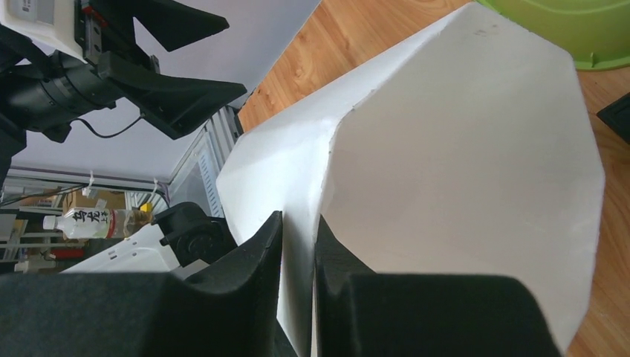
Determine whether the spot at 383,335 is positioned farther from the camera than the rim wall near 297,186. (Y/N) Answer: N
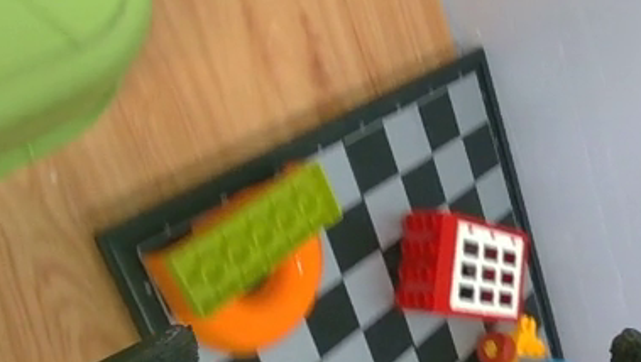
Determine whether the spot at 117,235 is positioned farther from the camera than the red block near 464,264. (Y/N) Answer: N
